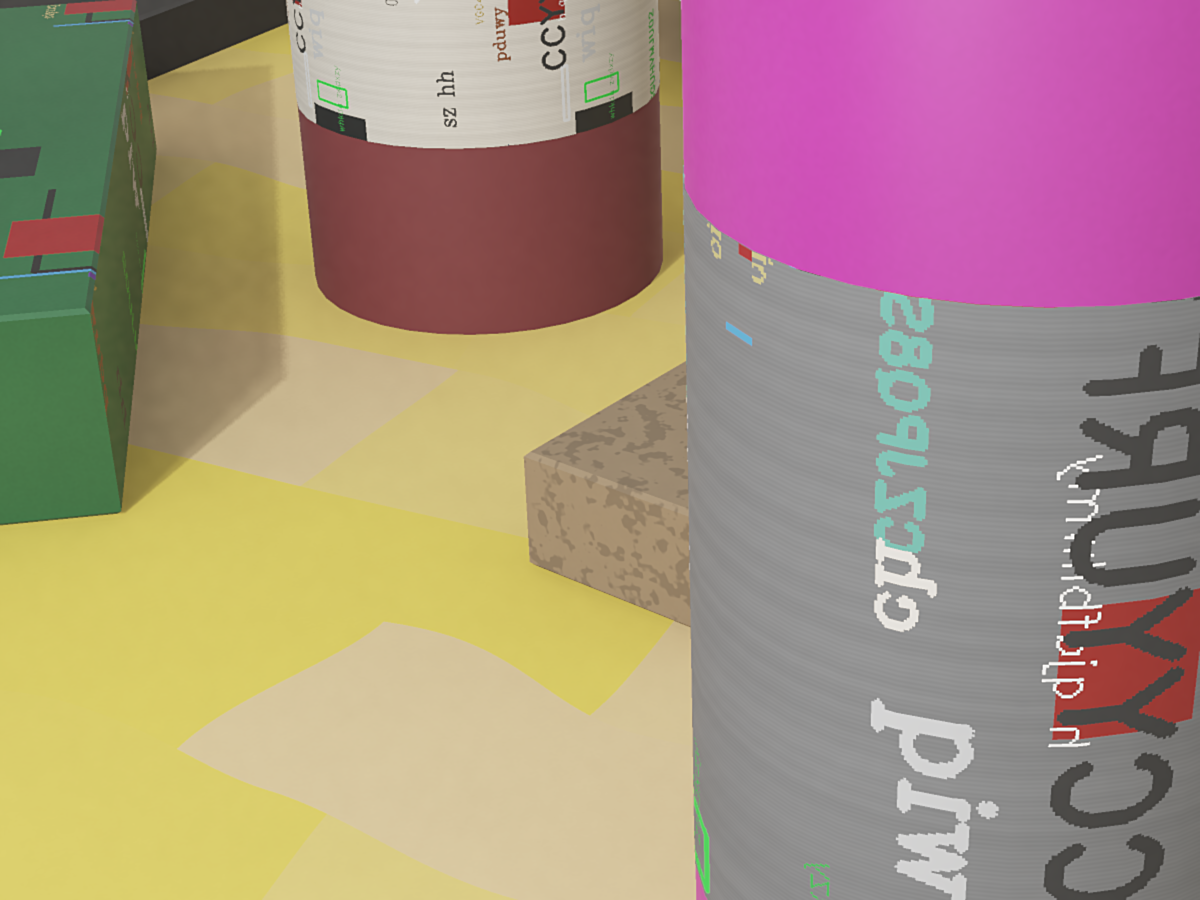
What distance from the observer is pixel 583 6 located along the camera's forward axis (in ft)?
1.36

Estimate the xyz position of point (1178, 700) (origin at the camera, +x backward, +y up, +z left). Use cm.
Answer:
(-18.5, -2.1, -4.9)

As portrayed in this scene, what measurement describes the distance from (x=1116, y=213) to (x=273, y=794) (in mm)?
179

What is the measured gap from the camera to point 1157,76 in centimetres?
15.7

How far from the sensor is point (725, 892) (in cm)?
21.4

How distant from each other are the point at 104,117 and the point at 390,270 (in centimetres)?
6.8

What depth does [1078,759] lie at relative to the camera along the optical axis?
18.5 cm

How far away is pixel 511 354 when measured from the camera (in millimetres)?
431

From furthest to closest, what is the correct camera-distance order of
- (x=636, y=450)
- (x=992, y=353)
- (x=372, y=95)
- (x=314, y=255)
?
(x=314, y=255) → (x=372, y=95) → (x=636, y=450) → (x=992, y=353)

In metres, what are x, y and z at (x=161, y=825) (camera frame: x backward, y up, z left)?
(-0.300, -0.052, 0.061)

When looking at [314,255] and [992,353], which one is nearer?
[992,353]

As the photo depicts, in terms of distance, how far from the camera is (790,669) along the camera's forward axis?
0.19 metres

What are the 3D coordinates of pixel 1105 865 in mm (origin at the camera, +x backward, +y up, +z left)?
(-191, -37, -45)

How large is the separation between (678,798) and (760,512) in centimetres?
12.1

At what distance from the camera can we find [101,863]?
0.29 m

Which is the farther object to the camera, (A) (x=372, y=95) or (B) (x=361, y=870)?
(A) (x=372, y=95)

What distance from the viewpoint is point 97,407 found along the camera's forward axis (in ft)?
1.21

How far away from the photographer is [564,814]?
0.981 ft

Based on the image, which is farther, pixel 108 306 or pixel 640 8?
pixel 640 8

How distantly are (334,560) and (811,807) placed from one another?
177 mm

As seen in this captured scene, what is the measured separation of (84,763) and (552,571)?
0.272ft

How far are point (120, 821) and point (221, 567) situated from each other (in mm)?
68

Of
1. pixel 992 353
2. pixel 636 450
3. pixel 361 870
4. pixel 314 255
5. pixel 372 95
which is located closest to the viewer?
pixel 992 353
